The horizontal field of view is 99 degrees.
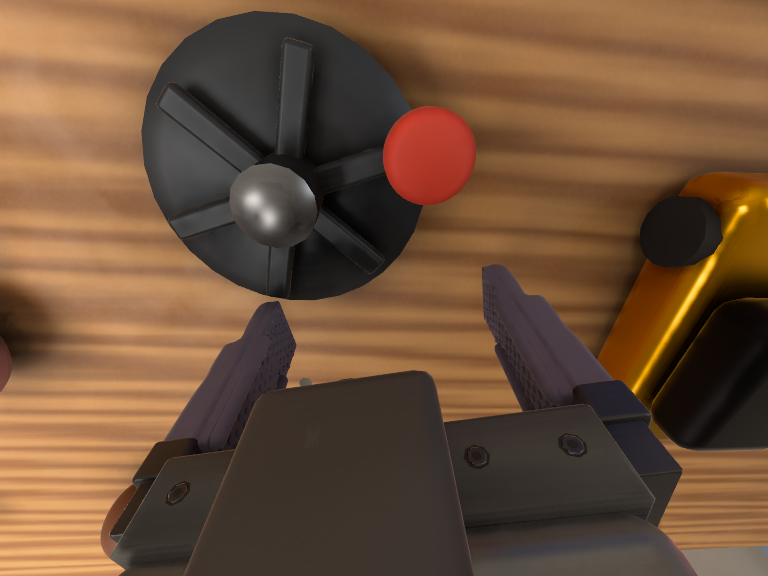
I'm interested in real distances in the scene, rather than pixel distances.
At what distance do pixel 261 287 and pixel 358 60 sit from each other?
100mm

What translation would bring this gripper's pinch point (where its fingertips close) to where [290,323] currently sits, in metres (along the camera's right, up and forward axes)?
(-0.058, -0.012, 0.045)

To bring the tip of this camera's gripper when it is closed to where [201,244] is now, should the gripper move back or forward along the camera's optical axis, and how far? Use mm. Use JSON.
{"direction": "back", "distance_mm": 20}

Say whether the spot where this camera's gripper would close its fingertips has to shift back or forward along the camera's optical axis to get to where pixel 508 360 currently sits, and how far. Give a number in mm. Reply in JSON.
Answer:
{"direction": "back", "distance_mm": 33}

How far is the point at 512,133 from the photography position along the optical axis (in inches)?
6.09

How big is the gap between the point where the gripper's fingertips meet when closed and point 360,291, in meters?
0.04

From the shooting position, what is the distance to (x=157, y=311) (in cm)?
19.3

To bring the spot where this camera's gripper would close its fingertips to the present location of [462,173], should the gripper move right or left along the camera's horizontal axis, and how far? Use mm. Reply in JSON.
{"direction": "right", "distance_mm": 24}

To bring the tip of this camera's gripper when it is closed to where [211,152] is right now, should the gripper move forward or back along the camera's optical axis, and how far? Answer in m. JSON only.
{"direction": "back", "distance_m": 0.038}

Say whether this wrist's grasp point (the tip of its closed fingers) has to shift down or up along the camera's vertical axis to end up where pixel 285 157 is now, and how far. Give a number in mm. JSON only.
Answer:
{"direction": "up", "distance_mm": 54}

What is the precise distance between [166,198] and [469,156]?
116 mm

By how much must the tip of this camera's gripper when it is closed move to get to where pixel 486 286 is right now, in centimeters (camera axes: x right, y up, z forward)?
(4.5, 1.0, -1.6)

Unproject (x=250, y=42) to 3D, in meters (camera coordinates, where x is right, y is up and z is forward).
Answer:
(-0.043, 0.079, 0.105)

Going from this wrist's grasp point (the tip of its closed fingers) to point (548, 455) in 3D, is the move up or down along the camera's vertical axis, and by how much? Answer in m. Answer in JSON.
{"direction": "down", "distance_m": 0.021}

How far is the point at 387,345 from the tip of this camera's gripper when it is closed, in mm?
65

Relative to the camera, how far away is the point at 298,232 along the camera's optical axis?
10.9cm

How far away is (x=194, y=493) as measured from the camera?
66 mm

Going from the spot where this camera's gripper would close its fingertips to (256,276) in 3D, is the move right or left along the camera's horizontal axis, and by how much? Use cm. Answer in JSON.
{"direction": "left", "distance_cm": 5.7}

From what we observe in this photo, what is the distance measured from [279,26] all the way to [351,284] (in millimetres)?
98

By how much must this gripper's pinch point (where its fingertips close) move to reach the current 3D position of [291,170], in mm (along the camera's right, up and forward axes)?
(-28, 46, -57)
